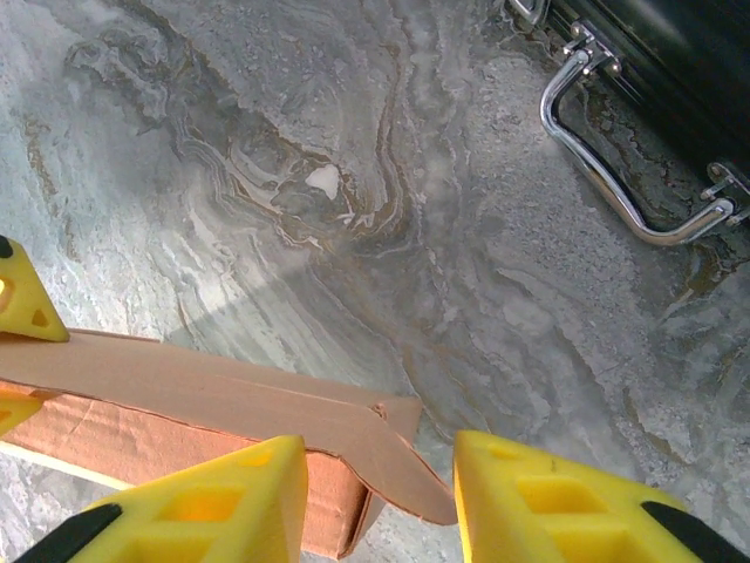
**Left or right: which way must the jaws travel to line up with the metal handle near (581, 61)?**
right

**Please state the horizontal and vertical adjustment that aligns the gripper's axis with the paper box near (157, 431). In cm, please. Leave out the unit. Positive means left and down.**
[+6.7, +2.8]

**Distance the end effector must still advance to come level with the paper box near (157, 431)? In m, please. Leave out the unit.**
0.036

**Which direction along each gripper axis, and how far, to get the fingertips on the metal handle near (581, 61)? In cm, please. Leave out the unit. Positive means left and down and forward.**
[-9.9, -7.5, +17.5]

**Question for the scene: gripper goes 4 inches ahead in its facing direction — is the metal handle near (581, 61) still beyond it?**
Yes.

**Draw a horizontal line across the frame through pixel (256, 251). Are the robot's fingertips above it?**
No.

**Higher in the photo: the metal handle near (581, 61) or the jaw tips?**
The metal handle near (581, 61).

